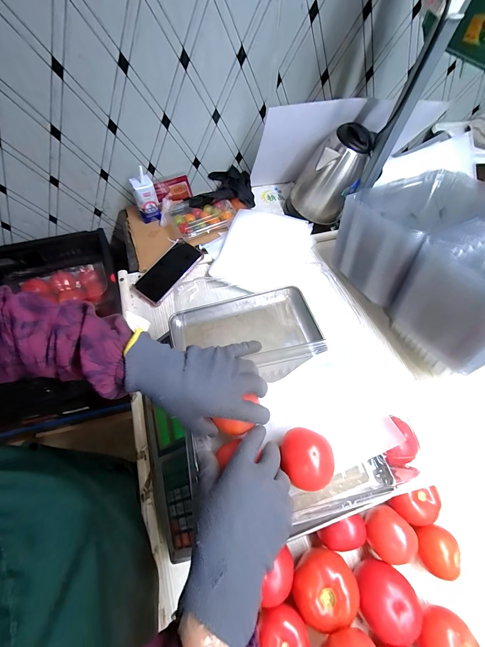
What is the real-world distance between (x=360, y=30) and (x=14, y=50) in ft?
2.207

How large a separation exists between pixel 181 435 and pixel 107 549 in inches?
7.46

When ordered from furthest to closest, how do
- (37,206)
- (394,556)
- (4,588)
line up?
1. (37,206)
2. (394,556)
3. (4,588)

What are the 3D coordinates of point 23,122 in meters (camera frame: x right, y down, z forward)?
(-0.454, -0.415, 0.550)

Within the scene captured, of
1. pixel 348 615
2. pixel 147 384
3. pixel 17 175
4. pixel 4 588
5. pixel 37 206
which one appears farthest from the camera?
pixel 37 206

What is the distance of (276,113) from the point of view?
21.23 inches

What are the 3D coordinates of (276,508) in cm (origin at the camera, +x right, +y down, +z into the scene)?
(3.1, 17.2, 24.6)

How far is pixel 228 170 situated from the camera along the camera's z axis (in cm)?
72.5

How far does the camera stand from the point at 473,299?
0.416 m

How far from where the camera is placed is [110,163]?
2.129 feet

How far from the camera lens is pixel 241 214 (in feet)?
2.266

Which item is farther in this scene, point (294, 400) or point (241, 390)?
point (294, 400)

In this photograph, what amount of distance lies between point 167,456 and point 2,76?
0.747 metres

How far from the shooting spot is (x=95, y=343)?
0.258 m

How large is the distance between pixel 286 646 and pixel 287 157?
0.895 metres

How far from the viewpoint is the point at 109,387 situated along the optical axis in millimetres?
269

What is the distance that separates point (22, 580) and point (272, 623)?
33.2cm

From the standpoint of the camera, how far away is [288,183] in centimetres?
80.5

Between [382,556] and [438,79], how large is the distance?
3.466ft

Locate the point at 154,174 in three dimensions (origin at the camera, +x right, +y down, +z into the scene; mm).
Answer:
(-230, -390, 693)

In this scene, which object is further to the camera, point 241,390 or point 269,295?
point 269,295

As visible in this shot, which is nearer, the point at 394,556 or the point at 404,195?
the point at 394,556

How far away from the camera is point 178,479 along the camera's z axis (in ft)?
1.262
